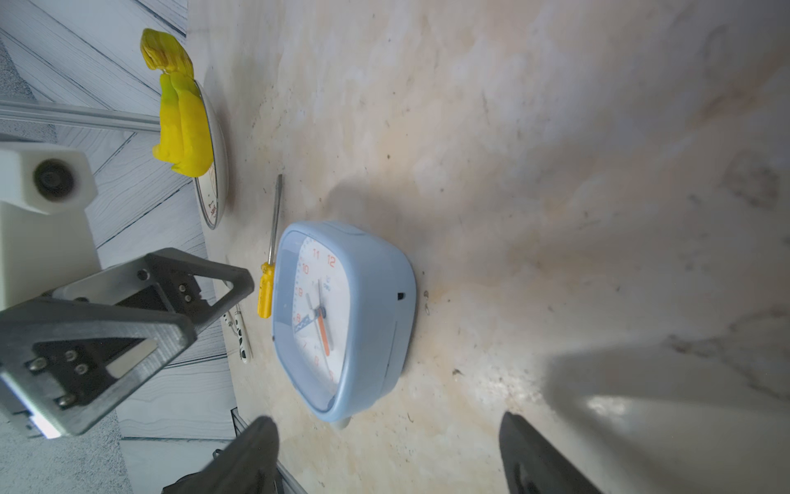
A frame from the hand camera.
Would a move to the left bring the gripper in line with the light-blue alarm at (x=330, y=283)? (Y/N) Y
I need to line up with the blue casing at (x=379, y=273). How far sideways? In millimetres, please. 5 millimeters to the left
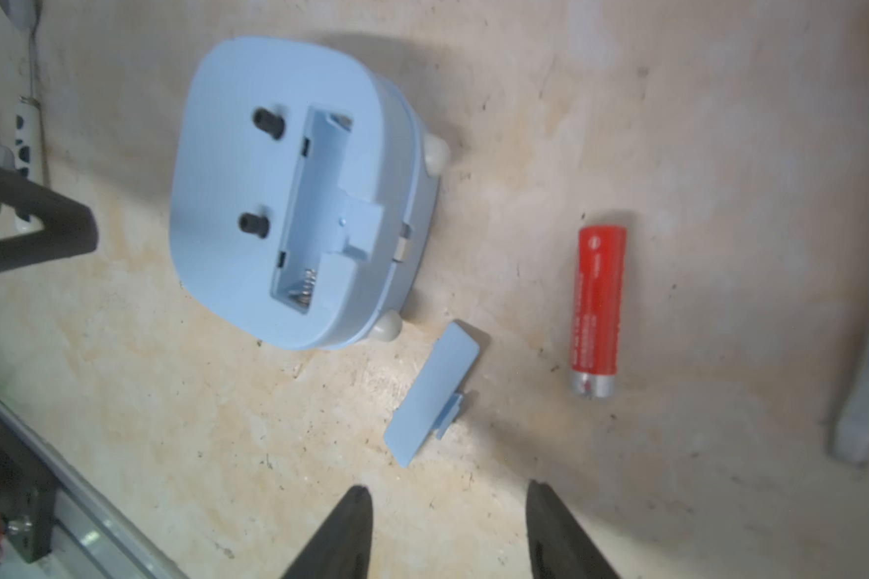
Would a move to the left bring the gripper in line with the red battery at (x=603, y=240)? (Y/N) N
